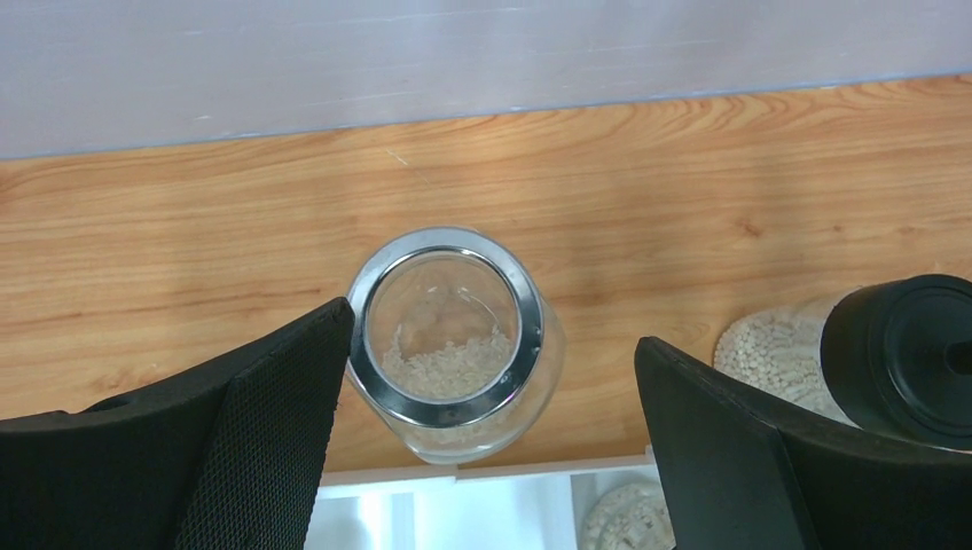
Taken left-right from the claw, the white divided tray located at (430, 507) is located 1.2 in to the left.
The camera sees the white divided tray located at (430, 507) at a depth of 9.7 in.
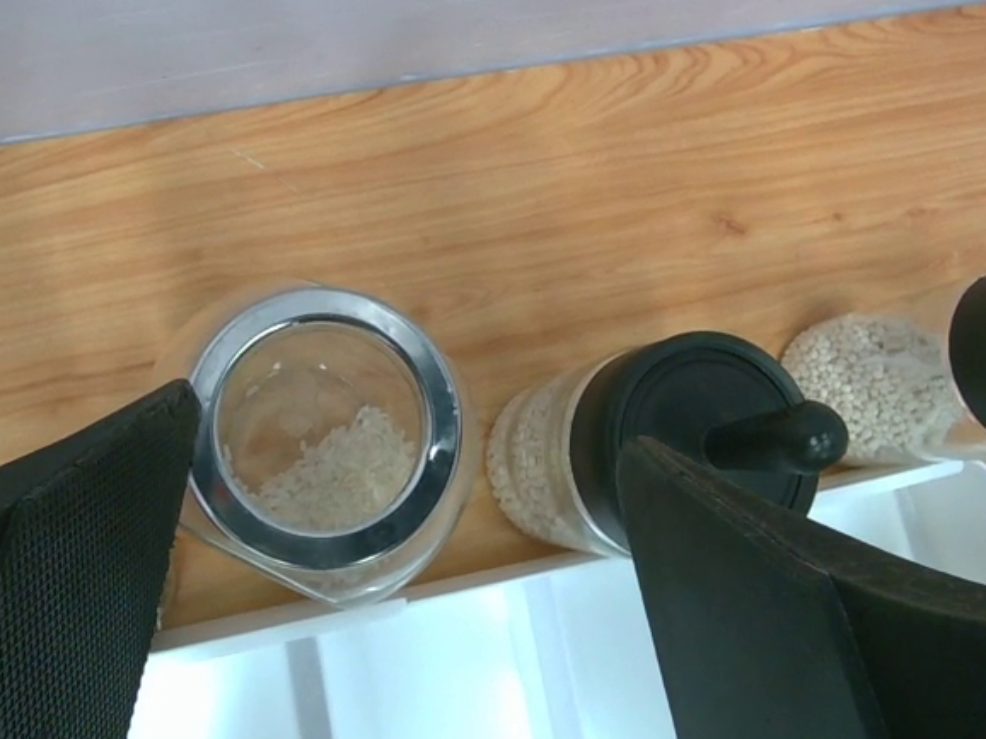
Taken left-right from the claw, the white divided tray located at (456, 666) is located 0.7 in to the right.
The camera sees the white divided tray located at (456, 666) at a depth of 10.6 in.
